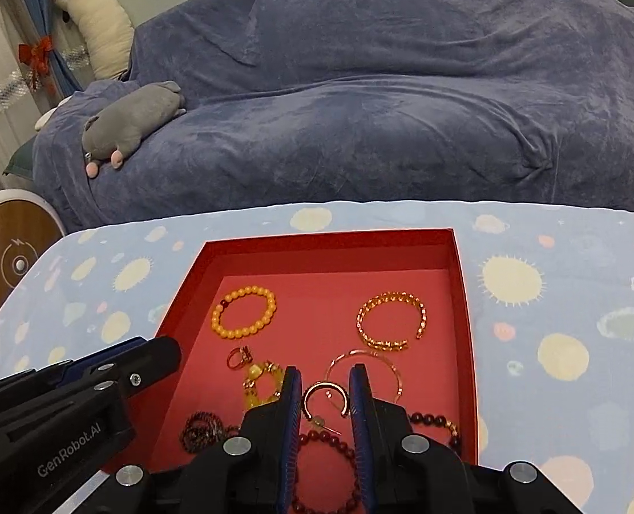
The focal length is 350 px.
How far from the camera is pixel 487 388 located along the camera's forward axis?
22.4cm

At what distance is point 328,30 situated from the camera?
1024 mm

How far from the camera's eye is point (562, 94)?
0.731 m

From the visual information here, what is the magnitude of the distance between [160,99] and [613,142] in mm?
1419

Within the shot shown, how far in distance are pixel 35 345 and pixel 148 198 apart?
67.1 cm

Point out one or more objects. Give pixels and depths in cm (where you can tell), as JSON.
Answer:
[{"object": "gold cuff", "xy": [391, 321], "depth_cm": 29.0}, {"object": "orange bead bracelet", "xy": [243, 310]}, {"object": "small ring", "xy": [239, 359]}, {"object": "red tray", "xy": [459, 308]}, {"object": "hoop earring", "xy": [325, 399]}, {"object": "yellow amber chain", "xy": [262, 384]}]

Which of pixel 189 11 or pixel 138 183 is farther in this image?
pixel 189 11

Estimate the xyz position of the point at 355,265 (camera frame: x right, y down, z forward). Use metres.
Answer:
(0.036, 0.008, 0.336)

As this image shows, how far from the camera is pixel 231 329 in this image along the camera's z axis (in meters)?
0.319

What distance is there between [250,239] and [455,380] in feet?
0.738

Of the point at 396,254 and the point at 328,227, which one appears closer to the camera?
the point at 396,254

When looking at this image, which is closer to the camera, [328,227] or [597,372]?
[597,372]

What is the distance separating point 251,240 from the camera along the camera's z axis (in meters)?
0.340

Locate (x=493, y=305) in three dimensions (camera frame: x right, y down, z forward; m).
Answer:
(0.153, 0.039, 0.279)

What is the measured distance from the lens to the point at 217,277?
367 mm

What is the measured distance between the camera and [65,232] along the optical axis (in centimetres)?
109.7

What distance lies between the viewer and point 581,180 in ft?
2.200

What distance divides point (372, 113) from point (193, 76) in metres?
0.898
